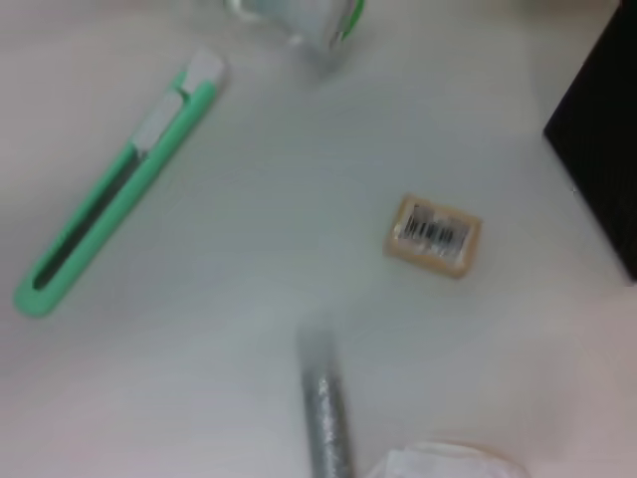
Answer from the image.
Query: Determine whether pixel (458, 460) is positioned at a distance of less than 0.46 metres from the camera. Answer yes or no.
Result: Yes
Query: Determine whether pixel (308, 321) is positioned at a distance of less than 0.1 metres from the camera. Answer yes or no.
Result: No
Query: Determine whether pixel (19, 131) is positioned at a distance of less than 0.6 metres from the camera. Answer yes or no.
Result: Yes
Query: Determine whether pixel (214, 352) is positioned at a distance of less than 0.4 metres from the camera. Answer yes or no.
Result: Yes
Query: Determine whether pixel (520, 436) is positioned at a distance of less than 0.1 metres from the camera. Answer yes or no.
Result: No
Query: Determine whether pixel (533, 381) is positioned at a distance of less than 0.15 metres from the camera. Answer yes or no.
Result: No
